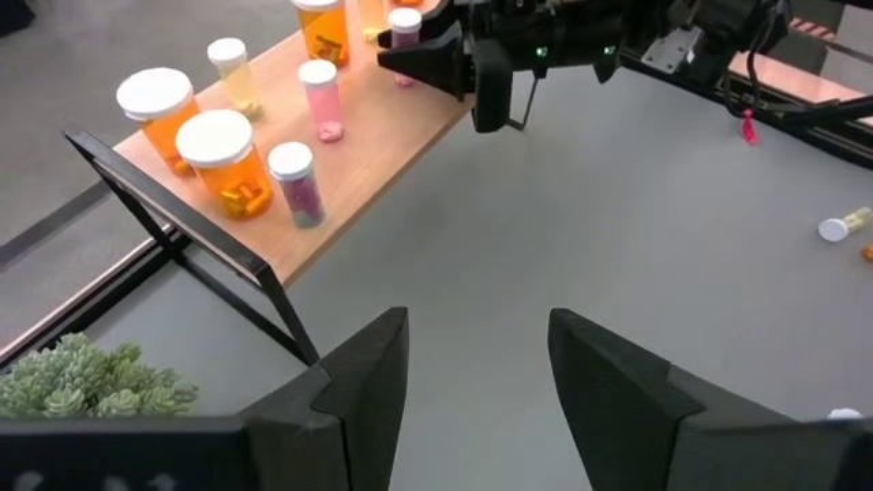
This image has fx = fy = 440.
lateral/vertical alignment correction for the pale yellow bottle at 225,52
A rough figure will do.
Left: 0.17 m and up: 0.08 m.
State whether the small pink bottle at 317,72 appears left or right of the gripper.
Left.
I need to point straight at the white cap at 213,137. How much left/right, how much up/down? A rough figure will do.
Left: 0.15 m and up: 0.03 m.
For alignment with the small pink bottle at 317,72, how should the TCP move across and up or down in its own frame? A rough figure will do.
Left: 0.10 m and up: 0.07 m.
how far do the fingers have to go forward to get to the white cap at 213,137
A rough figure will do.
0.18 m.
